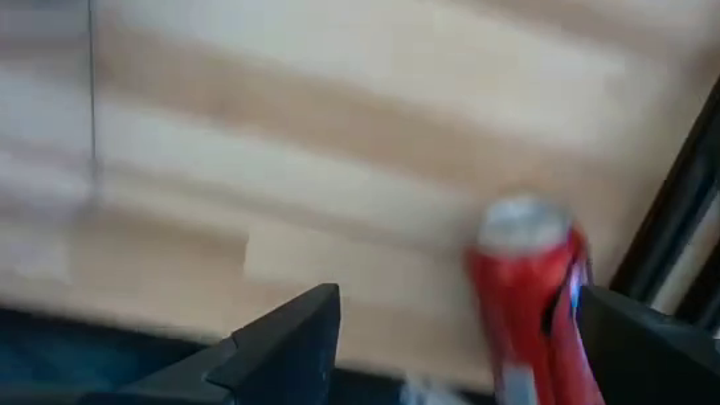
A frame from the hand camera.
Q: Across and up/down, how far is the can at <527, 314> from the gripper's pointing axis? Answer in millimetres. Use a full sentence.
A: The alignment correction needed for the can at <527, 314> in the end effector's frame is 44 mm right and 63 mm down.
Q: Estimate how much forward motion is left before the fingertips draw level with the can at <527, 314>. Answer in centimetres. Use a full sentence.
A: Counting only the direction the gripper points, the can at <527, 314> is ahead of the jaw tips by 9.6 cm.
